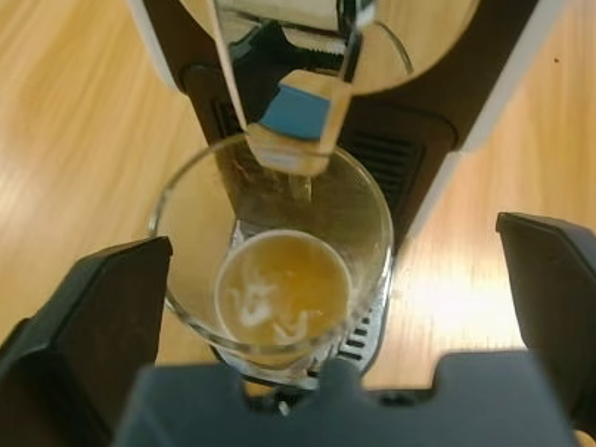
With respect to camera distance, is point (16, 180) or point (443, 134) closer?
point (443, 134)

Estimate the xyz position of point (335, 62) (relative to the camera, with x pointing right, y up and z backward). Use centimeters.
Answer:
(0.7, 2.9, -8.3)

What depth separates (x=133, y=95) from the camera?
0.294 m

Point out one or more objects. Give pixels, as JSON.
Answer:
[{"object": "glass", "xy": [273, 258]}]

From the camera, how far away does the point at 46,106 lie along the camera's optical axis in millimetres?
290

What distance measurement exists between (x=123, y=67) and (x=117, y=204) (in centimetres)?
10.1

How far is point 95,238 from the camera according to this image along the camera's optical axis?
0.821ft

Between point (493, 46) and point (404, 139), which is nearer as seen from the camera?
point (493, 46)

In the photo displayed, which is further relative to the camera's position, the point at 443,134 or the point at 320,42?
the point at 443,134

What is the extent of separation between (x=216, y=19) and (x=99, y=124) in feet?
0.743

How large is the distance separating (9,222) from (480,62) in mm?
254

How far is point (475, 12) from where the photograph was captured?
9.7 centimetres

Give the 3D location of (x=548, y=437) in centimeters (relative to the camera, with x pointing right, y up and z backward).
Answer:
(2.7, -2.3, -4.4)

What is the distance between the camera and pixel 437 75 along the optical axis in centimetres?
11.5

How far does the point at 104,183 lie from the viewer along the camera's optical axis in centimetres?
26.5

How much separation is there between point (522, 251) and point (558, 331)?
2.3 cm

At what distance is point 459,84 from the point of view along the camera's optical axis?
115mm

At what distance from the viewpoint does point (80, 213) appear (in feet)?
0.844
